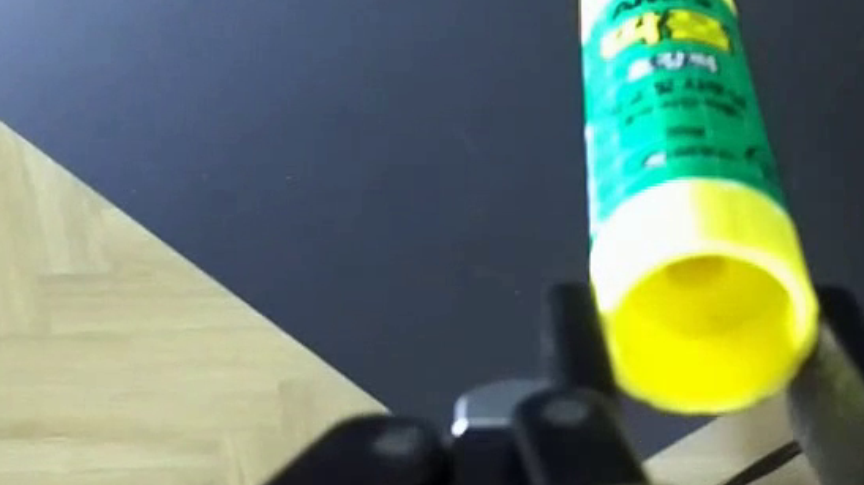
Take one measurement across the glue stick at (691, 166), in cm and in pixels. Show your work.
Real size ≈ 2.7 cm
Opposite edges: (587, 195), (768, 145)
Apparent size = √((768 − 587)² + (195 − 145)²) = 188 px
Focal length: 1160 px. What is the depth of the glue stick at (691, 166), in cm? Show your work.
Distance = focal length × real size / apparent size = 1160 × 2.7 / 188 = 16.7 cm
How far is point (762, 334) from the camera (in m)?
0.160
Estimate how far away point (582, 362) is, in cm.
14.2
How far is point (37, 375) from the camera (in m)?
1.452
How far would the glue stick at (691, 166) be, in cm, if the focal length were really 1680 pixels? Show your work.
Distance = focal length × real size / apparent size = 1680 × 2.7 / 188 = 24.1 cm
